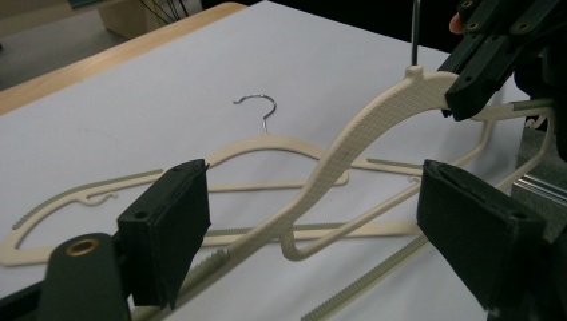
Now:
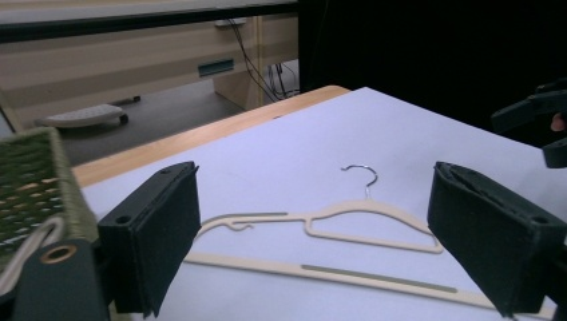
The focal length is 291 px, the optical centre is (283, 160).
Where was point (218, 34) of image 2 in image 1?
out of view
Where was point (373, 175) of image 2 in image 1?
[272, 105]
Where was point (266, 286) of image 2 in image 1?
hidden
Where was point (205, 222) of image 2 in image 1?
[45, 203]
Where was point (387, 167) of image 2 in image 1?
[288, 93]
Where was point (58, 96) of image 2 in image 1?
out of view
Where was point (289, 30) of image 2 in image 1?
out of view
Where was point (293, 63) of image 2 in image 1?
out of view
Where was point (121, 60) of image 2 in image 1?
out of view
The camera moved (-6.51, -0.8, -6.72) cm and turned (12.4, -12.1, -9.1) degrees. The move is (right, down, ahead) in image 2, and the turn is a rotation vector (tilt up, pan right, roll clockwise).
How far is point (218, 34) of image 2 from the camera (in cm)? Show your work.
In image 1: out of view, so can't triangulate
Depth by eye ≈ 149.8 cm
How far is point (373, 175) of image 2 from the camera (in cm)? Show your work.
In image 1: (272, 105)
Lens distortion: small
With the camera's turn undone = (272, 105) rotated by (-12.4, 12.1, 9.1) degrees = (337, 172)
Parallax in x = 337 - 373 = -36 px
Pixels from centre = 337 - 283 = 54 px
Depth = (focal length · move right - pixels from centre · move ahead) / parallax = (291 · (-6.51) - 54 · (-6.72)) / (-36) = (-1894.41 - (-362.88)) / (-36) = -1531.53 / (-36) = 42.5 cm
